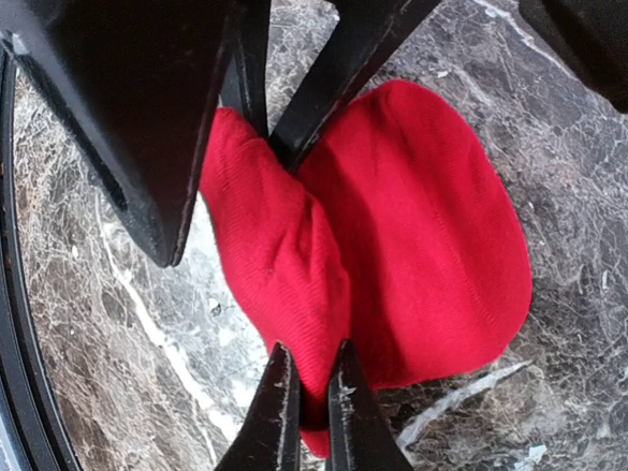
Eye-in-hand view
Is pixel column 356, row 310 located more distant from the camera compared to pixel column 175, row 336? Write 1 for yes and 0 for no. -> 0
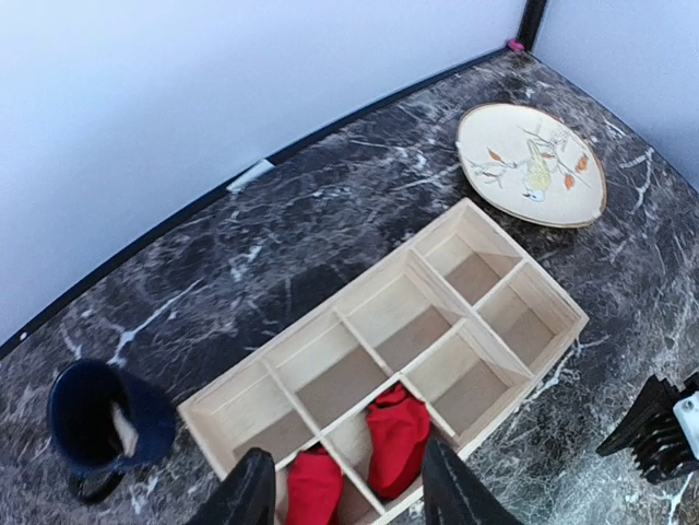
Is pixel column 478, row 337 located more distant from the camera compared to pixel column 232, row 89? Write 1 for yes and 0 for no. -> 0
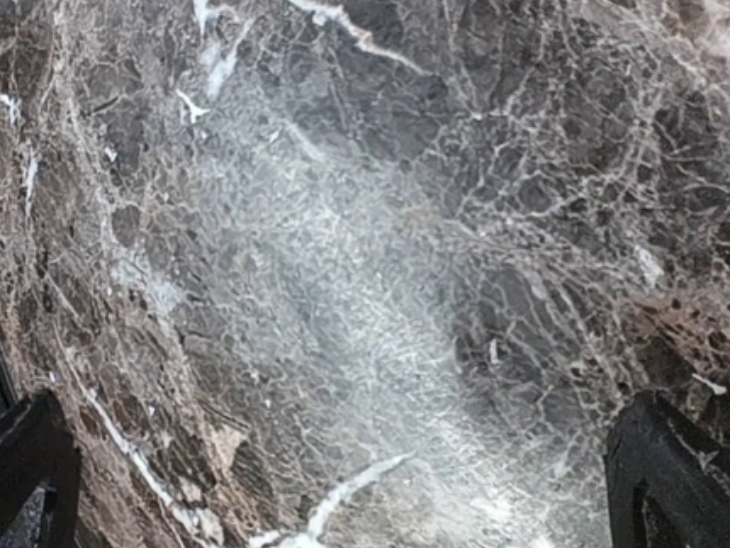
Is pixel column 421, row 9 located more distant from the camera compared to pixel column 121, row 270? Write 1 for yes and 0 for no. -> 0
